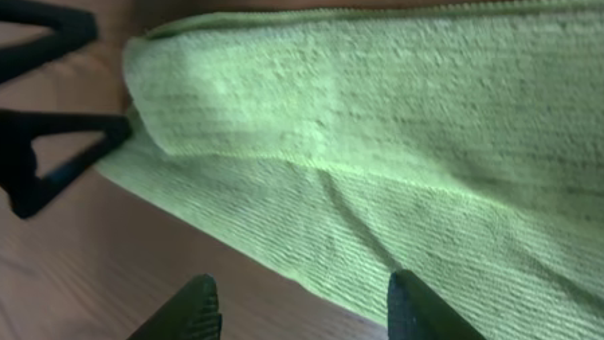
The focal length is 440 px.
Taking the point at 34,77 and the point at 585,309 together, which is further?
the point at 34,77

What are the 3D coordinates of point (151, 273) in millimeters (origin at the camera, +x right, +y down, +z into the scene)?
(-95, 65, 276)

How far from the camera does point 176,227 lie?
0.865 ft

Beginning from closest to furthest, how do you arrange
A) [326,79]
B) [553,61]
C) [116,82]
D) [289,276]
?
[553,61] < [326,79] < [289,276] < [116,82]

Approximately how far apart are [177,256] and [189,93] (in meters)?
0.100

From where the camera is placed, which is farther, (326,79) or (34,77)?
(34,77)

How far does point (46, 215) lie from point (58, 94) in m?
0.109

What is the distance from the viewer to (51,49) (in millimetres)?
175

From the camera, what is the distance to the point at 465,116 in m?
0.142

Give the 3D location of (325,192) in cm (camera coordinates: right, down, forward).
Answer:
(1.0, 1.0, 18.7)

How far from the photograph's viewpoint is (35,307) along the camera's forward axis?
38.4 centimetres

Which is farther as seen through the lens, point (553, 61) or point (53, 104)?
point (53, 104)

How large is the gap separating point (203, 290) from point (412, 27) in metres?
0.115

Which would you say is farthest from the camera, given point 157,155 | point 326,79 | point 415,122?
point 157,155

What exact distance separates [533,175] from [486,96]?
2.8 centimetres

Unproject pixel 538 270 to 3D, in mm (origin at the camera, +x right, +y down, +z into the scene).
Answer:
(74, 31, 138)

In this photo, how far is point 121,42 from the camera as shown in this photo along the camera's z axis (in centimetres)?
32.3

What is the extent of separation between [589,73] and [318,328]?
0.464 feet

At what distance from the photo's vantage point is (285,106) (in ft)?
0.613

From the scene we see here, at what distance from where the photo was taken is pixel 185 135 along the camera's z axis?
0.750ft

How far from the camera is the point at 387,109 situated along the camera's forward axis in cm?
15.5

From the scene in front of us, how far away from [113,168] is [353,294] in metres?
0.176

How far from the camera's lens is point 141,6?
30.8 cm
